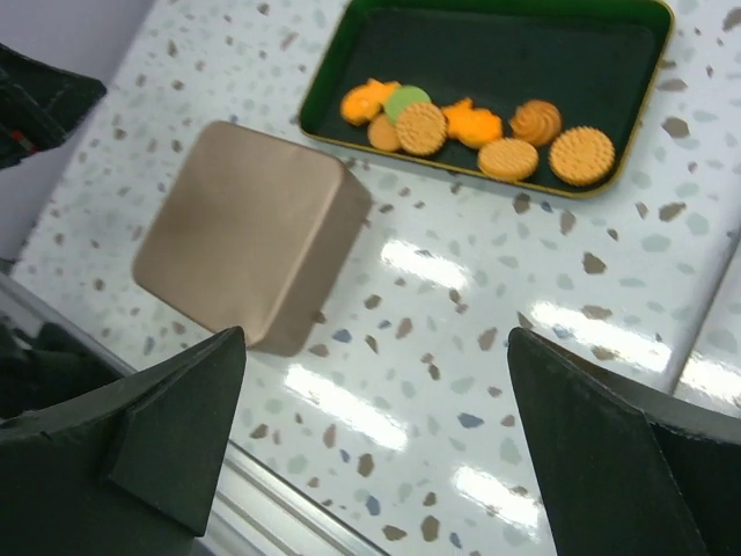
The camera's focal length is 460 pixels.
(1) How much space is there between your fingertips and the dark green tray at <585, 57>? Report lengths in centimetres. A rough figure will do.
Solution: Roughly 37 centimetres.
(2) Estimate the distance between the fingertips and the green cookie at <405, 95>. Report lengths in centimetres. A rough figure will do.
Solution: About 35 centimetres straight-line.
